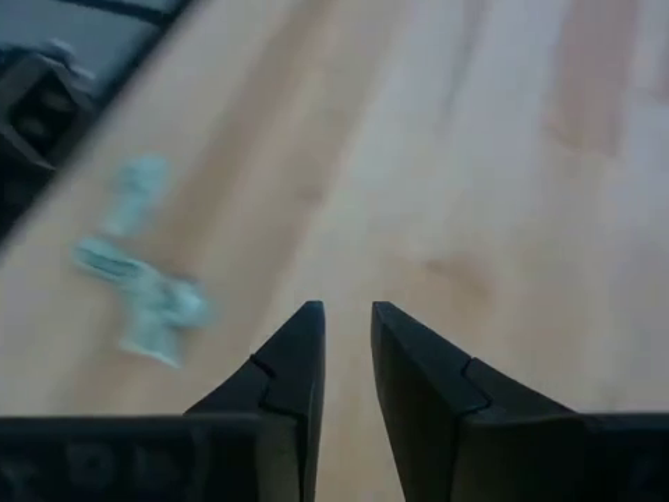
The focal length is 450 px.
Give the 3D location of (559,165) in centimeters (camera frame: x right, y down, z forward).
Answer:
(11.4, -4.3, 23.5)

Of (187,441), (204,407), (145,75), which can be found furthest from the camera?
(145,75)

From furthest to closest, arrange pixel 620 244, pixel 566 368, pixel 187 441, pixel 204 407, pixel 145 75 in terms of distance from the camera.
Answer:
pixel 145 75
pixel 620 244
pixel 566 368
pixel 204 407
pixel 187 441

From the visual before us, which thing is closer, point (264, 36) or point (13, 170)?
point (13, 170)

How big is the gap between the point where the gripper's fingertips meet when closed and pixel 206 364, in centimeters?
10.4

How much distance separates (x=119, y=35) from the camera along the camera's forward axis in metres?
0.29

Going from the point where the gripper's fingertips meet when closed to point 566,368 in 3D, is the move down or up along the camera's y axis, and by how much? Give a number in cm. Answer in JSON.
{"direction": "down", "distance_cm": 2.9}

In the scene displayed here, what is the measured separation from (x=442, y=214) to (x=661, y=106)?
0.466ft

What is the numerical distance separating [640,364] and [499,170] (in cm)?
10.6

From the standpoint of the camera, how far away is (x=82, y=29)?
294mm

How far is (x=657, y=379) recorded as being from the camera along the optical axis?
18.5cm

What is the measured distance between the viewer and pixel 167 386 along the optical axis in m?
0.18

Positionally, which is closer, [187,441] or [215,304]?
[187,441]

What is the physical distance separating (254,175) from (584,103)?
7.28 inches

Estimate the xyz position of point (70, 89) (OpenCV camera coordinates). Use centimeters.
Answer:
(-13.7, -8.4, 22.8)

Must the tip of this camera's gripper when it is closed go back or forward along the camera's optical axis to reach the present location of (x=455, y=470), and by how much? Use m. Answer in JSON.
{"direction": "back", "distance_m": 0.047}

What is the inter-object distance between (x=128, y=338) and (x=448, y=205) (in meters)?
0.16

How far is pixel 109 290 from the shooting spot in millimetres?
204

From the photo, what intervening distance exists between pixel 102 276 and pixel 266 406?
0.17 metres

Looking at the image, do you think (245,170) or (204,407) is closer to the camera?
(204,407)

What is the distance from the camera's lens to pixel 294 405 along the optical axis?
6.2 cm

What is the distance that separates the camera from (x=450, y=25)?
287 mm

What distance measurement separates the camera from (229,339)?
7.64 inches

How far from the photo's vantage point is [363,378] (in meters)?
0.19

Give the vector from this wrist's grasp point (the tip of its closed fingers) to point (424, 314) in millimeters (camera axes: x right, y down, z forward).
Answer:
(33, 9, 89)

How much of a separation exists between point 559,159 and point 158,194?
0.21 meters

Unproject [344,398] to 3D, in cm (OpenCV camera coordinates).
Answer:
(0.4, 5.9, 18.3)
